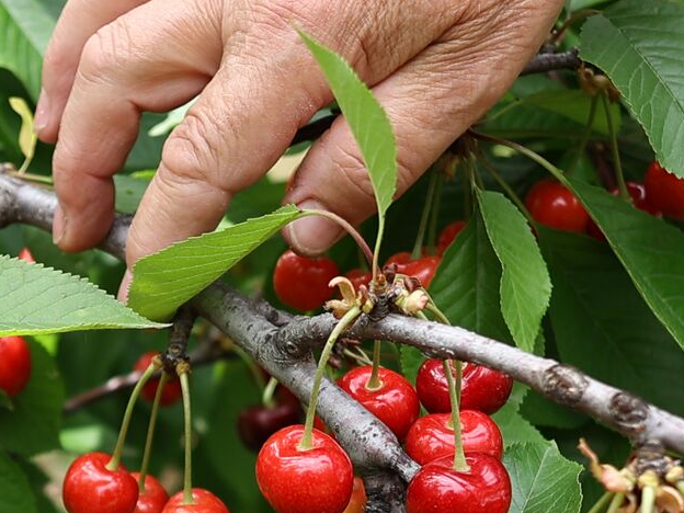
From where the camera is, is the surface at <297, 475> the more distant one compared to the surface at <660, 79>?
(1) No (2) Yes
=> (1) No
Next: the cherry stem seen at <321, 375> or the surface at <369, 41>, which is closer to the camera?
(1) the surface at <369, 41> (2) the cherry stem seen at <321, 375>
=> (2) the cherry stem seen at <321, 375>
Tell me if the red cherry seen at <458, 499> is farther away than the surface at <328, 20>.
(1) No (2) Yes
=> (1) No
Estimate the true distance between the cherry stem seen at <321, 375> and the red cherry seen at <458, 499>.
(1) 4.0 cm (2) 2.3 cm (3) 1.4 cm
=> (1) 4.0 cm
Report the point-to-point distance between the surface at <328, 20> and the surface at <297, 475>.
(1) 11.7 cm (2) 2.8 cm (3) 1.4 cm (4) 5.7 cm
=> (1) 11.7 cm
